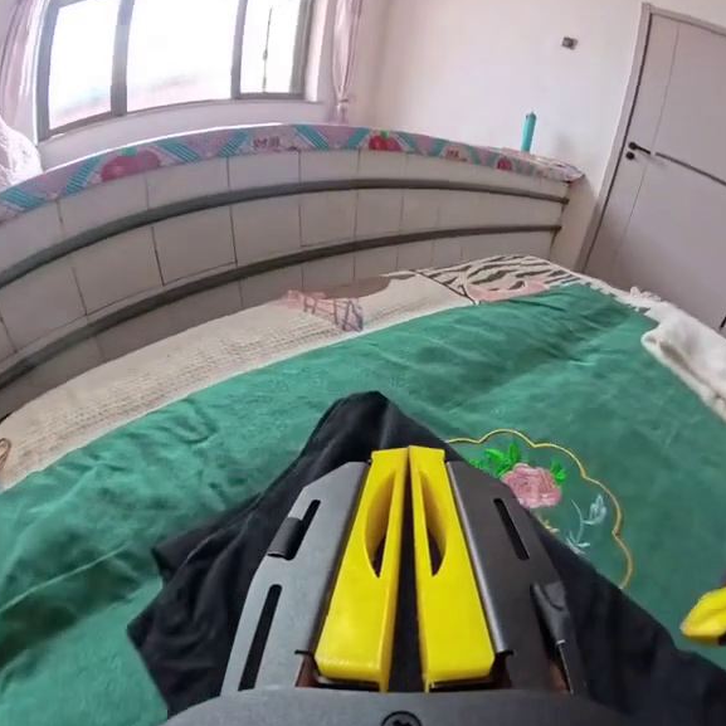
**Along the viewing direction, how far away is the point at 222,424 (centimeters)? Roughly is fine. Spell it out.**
Forty-five centimetres

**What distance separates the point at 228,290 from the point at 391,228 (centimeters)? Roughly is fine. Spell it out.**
Seventy-five centimetres

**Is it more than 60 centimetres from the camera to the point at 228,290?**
Yes

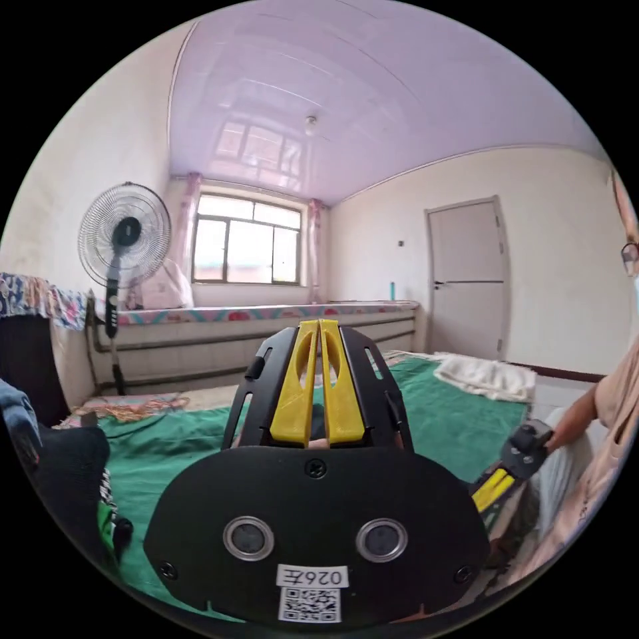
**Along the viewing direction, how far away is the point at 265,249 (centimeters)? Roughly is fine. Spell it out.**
Three hundred forty-two centimetres

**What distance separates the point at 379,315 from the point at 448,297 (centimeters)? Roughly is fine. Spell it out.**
One hundred sixteen centimetres

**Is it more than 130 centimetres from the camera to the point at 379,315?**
Yes

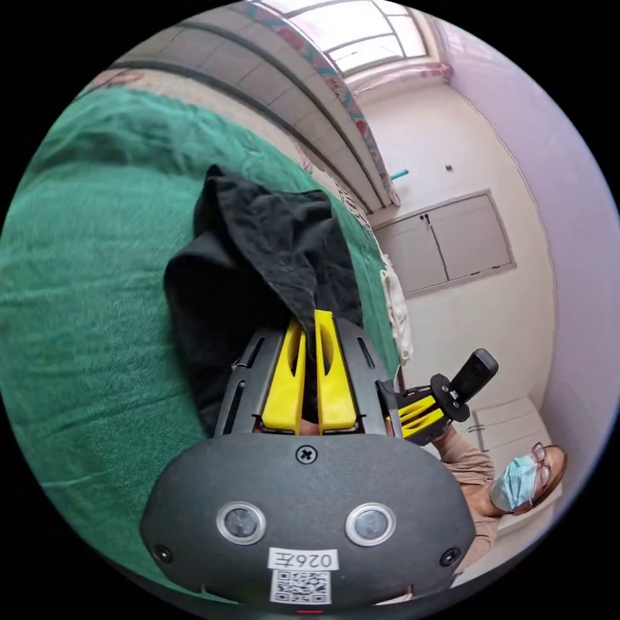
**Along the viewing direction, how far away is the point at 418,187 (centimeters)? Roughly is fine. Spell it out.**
Two hundred ten centimetres

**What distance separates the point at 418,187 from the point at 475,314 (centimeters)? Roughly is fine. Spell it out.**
Two hundred six centimetres

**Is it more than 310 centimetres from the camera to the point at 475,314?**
No

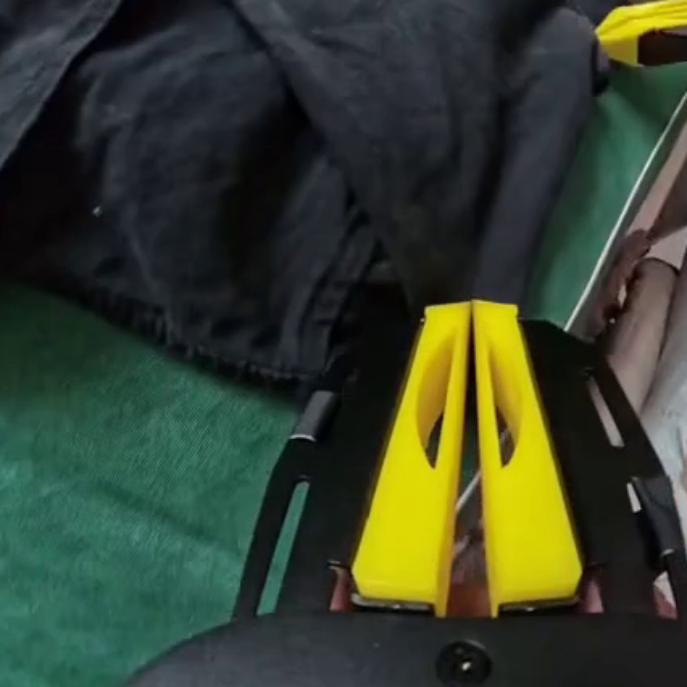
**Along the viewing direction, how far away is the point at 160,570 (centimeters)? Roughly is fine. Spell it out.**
Nineteen centimetres

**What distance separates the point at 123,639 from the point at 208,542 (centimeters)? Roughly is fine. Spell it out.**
Seven centimetres

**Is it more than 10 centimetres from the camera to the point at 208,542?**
Yes

